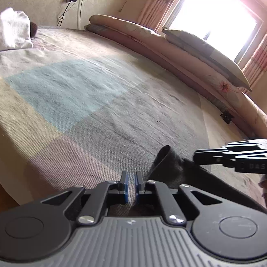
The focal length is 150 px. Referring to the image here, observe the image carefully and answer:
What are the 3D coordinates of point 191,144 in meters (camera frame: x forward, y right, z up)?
(0.304, 0.121, -0.024)

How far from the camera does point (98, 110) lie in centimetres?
24.1

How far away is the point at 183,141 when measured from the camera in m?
0.298

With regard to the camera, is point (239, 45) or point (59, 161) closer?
point (59, 161)

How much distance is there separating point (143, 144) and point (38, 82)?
209 millimetres

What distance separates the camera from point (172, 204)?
71 millimetres

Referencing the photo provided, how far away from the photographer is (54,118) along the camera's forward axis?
185mm

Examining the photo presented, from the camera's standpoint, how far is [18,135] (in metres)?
0.139

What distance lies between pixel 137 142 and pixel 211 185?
5.36 inches

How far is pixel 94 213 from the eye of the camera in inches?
2.41

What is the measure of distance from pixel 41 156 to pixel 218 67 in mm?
1046

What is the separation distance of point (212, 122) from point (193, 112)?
0.117 meters

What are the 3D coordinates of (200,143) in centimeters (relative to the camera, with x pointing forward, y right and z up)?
(33.1, 15.6, -2.3)

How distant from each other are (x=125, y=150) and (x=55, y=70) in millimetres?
231

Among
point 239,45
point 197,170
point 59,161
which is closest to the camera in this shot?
point 59,161

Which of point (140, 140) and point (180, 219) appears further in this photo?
point (140, 140)

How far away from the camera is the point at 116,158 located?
0.190m

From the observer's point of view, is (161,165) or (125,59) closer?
(161,165)

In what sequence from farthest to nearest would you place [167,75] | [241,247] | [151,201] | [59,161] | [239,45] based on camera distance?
1. [239,45]
2. [167,75]
3. [59,161]
4. [151,201]
5. [241,247]

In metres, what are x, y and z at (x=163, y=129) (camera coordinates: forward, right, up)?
(0.294, 0.057, 0.008)

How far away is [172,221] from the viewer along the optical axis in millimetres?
56

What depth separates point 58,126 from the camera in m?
0.180

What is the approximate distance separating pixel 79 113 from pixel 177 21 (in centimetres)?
281.7
